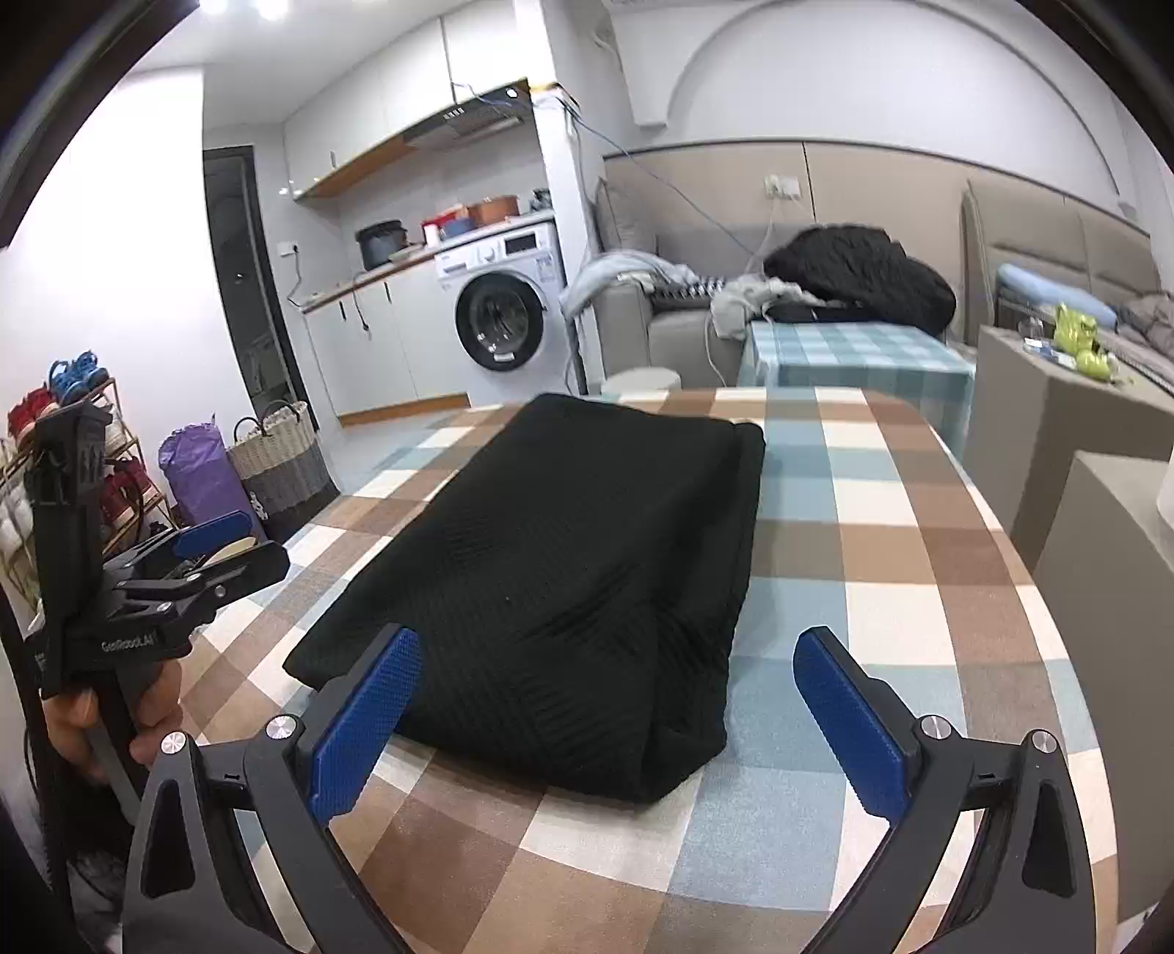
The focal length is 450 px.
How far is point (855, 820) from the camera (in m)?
0.127
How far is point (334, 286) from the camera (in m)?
2.522
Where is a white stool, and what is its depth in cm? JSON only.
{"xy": [642, 379], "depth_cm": 168.6}
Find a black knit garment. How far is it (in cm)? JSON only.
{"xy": [572, 581], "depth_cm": 25.2}
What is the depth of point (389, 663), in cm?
9.4
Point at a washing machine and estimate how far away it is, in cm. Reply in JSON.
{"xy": [503, 282], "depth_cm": 190.8}
